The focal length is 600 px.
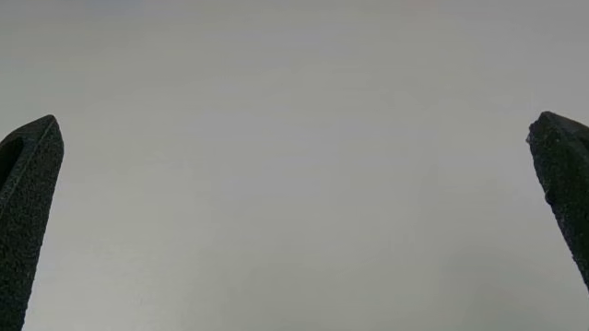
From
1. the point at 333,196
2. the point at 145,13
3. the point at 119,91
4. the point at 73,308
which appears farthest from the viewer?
the point at 145,13

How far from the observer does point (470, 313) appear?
244mm

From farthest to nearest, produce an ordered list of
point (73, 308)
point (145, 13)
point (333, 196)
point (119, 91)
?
point (145, 13) → point (119, 91) → point (333, 196) → point (73, 308)

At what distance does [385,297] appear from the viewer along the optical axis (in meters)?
0.250

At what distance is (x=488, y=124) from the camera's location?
13.07 inches

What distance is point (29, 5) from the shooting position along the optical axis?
445mm

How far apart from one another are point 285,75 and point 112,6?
163 millimetres

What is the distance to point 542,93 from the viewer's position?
353 millimetres

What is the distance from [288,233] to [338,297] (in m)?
0.040

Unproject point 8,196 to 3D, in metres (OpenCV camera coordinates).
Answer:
(-0.046, 0.005, 0.093)

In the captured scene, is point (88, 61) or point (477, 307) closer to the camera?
point (477, 307)

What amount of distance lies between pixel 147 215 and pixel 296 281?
81mm

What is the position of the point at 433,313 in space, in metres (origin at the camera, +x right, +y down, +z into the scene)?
(0.055, 0.059, 0.244)

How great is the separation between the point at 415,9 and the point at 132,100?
0.212 metres

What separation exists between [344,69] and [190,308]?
19.0 centimetres

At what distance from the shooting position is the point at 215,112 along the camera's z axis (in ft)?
1.126

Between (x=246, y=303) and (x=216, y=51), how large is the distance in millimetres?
198

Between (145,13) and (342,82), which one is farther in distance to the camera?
(145,13)

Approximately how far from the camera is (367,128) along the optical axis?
0.330 m

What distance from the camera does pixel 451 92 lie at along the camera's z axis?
0.354 m

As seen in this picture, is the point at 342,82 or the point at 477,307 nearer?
the point at 477,307

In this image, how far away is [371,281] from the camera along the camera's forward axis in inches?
10.06

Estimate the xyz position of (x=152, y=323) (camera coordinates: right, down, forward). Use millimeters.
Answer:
(-58, 64, 240)
